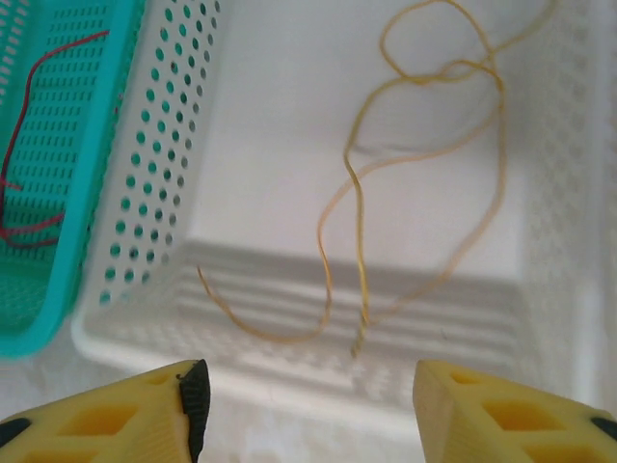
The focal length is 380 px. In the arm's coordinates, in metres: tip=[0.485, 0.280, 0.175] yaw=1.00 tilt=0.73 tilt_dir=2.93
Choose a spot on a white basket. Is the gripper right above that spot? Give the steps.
White basket: pixel (154, 174)
Going straight down, the gripper lands at: (383, 342)
Error right in the image ≈ -0.138 m
Error up in the image ≈ 0.110 m
Image right, in the arm's axes = (cos(yaw), sin(yaw)) = (cos(1.00), sin(1.00)) = (0.540, 0.841)
Image up, in the arm's axes = (-sin(yaw), cos(yaw)) = (-0.841, 0.540)
Move = error right × image right + error up × image up = -0.138 × (0.540, 0.841) + 0.110 × (-0.841, 0.540) = (-0.167, -0.057) m
Goal = tip + move = (0.485, 0.280) + (-0.167, -0.057) = (0.318, 0.223) m
Distance to move = √((-0.167)² + (-0.057)²) = 0.176 m
Lined up (within 0.02 m)? 0.176 ≥ 0.02, so no
